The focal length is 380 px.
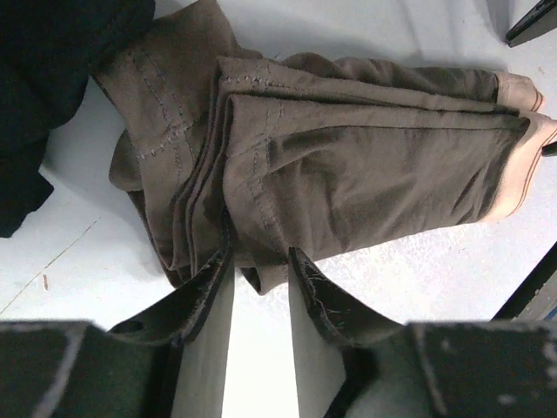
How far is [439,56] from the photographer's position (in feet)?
0.64

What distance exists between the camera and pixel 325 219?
163 millimetres

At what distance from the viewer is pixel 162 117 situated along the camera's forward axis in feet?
0.35

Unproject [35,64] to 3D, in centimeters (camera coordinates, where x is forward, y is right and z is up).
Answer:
(8.9, -6.0, 3.6)

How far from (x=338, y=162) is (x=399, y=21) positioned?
0.257 ft

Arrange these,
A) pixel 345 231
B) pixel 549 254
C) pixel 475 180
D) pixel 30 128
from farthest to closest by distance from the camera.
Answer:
pixel 549 254 → pixel 475 180 → pixel 345 231 → pixel 30 128

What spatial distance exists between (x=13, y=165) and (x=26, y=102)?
0.02 m

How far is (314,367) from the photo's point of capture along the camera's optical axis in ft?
0.23

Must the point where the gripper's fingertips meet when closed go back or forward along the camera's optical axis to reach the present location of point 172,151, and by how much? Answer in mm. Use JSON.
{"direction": "back", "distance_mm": 36}

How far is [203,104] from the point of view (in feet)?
0.37

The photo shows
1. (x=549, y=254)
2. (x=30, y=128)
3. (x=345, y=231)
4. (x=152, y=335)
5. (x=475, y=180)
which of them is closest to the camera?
(x=152, y=335)

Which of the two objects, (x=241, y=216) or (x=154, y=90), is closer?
(x=154, y=90)

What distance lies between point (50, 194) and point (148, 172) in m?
0.03

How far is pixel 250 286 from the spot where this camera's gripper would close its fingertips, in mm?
38

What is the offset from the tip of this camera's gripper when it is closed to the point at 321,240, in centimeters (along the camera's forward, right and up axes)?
(1.7, 2.6, 0.5)

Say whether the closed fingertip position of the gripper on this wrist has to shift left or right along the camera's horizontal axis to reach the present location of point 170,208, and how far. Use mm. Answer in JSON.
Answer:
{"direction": "left", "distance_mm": 30}

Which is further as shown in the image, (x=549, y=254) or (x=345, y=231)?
(x=549, y=254)

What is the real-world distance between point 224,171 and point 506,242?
27.3cm

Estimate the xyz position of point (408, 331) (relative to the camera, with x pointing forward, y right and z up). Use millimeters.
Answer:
(34, 12, -11)

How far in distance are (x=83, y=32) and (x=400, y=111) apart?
119 mm

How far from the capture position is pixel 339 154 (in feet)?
0.48

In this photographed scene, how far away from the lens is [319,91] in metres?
0.13

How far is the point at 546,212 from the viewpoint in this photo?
0.32 m

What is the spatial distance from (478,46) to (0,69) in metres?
0.22

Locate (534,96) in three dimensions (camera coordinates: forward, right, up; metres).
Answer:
(0.217, 0.146, 0.064)

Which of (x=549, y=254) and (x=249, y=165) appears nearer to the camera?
(x=249, y=165)

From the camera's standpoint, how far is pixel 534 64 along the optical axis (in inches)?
9.49
